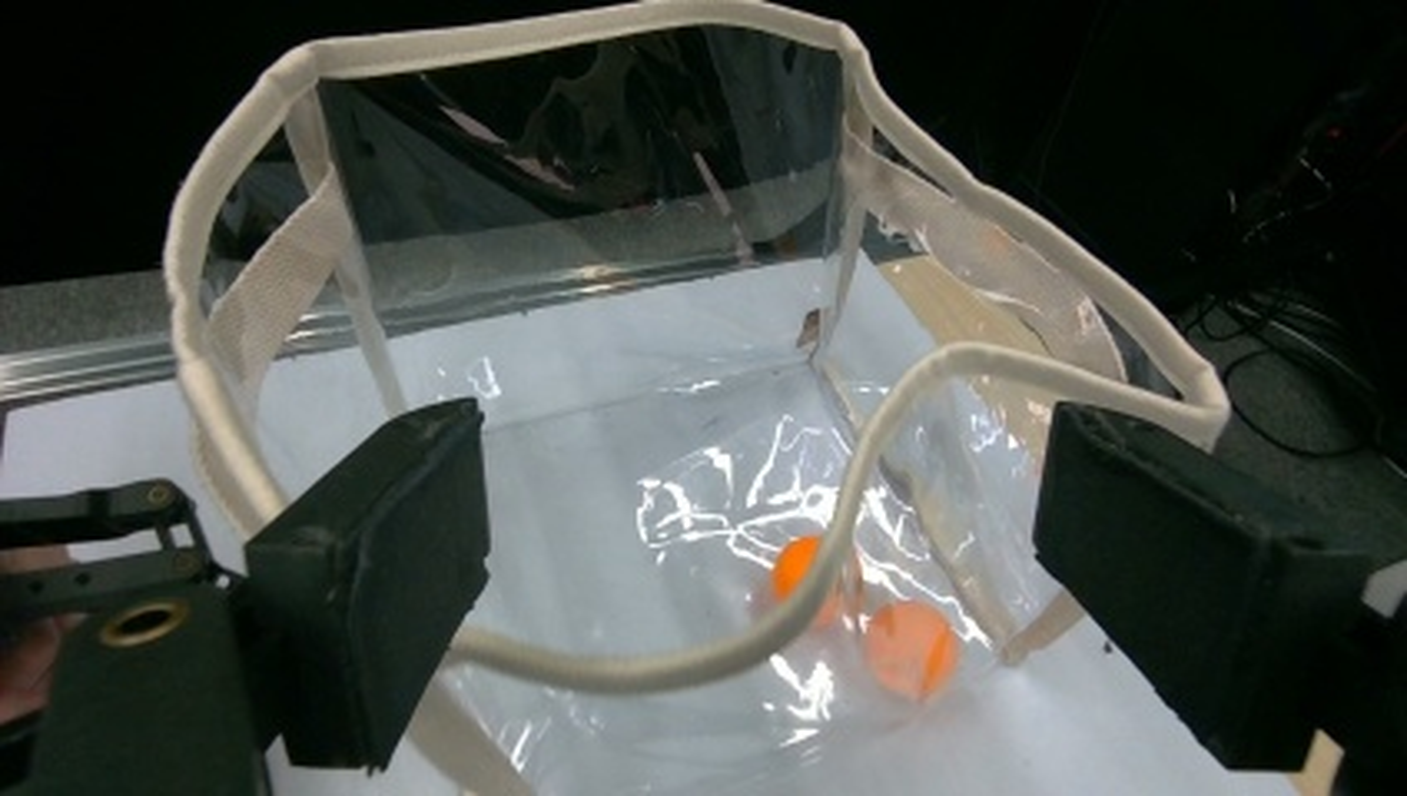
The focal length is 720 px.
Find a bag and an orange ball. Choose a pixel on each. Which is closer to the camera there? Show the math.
Bag: pixel (608, 296), depth ≈ 45.6 cm
Orange ball: pixel (910, 638), depth ≈ 33.9 cm
Compare the depths: 33.9 < 45.6
Closer to the camera: orange ball
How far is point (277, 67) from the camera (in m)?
0.19
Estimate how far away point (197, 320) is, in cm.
14.2
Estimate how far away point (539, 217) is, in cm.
32.2
